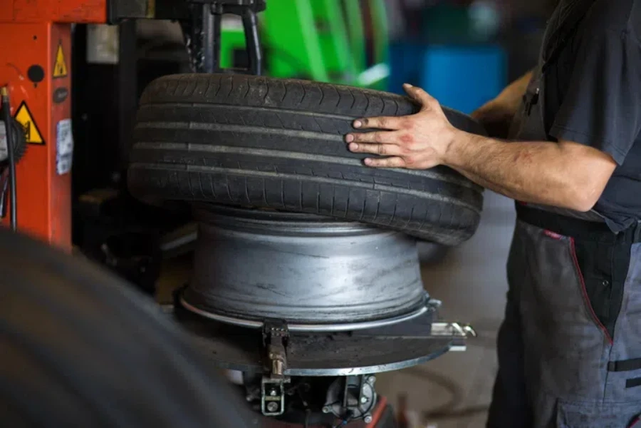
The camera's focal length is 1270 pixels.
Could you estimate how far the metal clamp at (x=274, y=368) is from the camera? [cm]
That's 215.0 cm.
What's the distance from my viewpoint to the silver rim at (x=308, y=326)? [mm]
Looks like 2319 mm.
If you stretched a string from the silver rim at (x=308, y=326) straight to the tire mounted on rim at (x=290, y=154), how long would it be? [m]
They're about 0.345 m apart.
